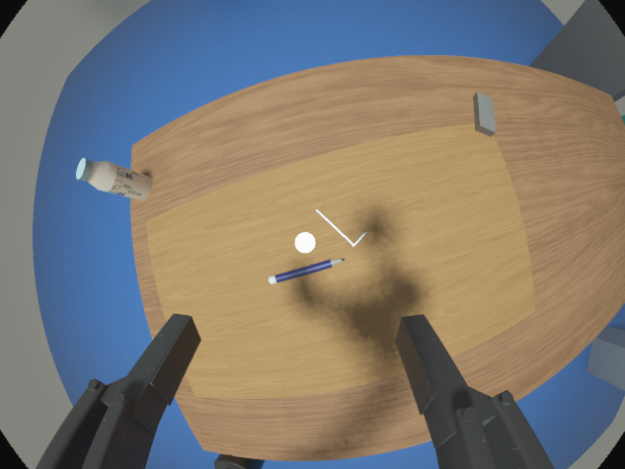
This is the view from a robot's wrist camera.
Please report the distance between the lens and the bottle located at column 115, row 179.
9.2 inches
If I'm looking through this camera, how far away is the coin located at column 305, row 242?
10.8 inches
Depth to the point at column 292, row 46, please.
45.7 inches
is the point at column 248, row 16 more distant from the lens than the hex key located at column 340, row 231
yes
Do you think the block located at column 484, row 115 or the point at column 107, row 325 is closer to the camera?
the block located at column 484, row 115
